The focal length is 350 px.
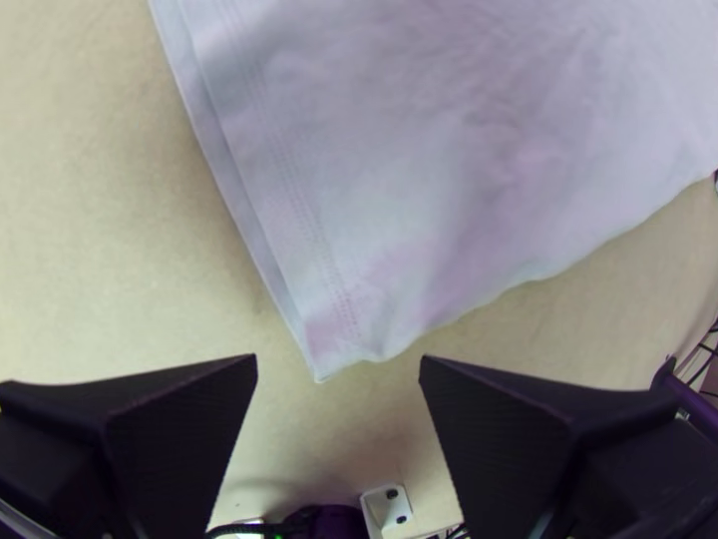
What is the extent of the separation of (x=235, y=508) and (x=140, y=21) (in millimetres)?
252

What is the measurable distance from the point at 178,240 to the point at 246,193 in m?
0.03

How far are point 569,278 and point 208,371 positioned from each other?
17.3 centimetres

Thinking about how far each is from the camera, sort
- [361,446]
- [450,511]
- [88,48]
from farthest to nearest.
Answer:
[450,511], [361,446], [88,48]

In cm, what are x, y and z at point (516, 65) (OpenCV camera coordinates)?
(6.8, -8.7, 11.7)

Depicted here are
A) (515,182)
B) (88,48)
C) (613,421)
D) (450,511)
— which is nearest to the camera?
(613,421)

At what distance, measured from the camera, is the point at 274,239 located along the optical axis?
0.394ft

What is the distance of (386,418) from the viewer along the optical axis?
16.0cm

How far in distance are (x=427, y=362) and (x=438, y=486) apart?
15.0 cm

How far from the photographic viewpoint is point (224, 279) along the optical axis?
0.12 metres

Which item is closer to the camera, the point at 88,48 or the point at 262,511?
the point at 88,48

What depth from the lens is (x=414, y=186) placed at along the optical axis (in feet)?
0.41

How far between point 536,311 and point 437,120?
0.11 meters

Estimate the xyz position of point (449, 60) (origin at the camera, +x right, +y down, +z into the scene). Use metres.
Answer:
(0.036, -0.080, 0.112)

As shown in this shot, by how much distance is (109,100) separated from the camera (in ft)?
0.29

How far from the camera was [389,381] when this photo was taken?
5.98 inches

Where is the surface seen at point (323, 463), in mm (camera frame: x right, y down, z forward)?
(-18, 103, 162)

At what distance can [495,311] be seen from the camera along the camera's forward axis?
153mm

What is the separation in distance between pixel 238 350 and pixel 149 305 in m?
0.04

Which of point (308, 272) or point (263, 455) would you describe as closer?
point (308, 272)

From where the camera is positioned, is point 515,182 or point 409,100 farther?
point 515,182

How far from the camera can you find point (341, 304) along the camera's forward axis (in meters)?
0.13

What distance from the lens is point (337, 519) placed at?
0.524ft
